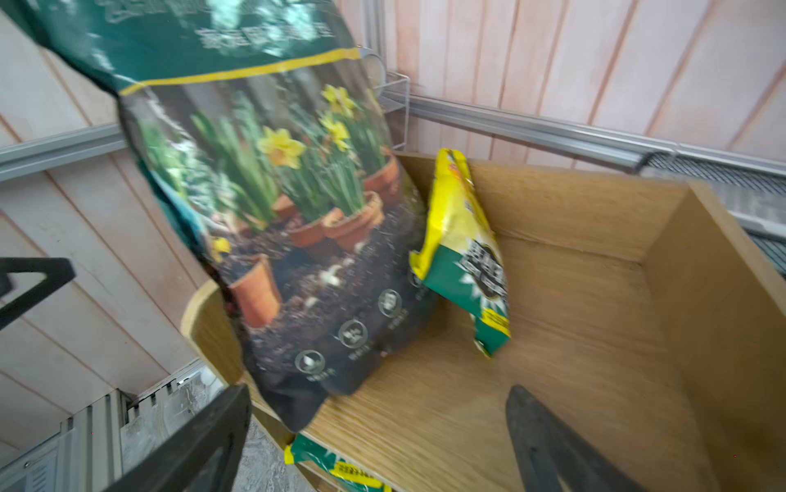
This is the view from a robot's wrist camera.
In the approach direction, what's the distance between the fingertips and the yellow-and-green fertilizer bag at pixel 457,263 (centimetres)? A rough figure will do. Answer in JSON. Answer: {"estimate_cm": 10}
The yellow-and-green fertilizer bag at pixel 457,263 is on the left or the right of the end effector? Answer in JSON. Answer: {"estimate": "right"}
